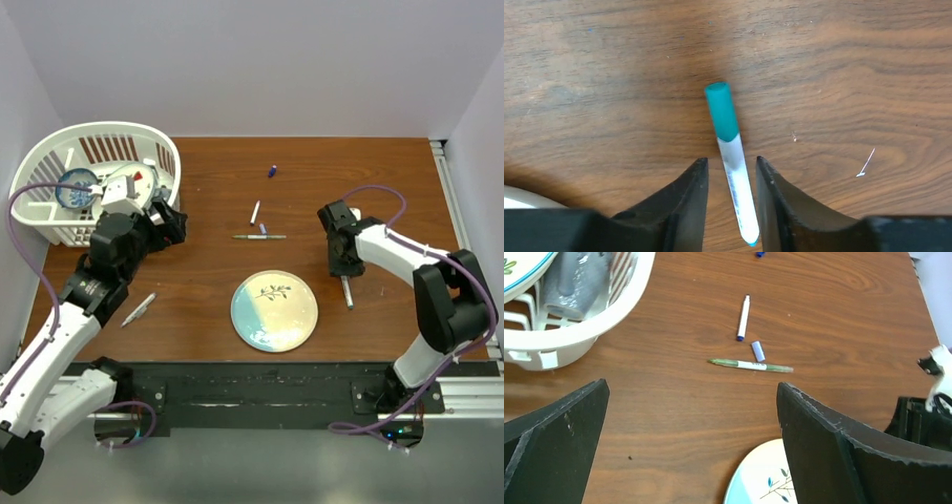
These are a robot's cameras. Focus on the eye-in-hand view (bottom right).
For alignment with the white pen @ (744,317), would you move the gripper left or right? Right
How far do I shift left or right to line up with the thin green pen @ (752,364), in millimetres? 75 millimetres to the right
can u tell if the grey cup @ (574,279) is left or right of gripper Left
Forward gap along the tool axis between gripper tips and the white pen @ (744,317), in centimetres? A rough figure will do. 26 centimetres
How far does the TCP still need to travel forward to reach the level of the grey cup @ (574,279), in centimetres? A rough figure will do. 18 centimetres
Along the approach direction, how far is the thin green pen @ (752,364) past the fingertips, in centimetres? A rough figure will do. 19 centimetres
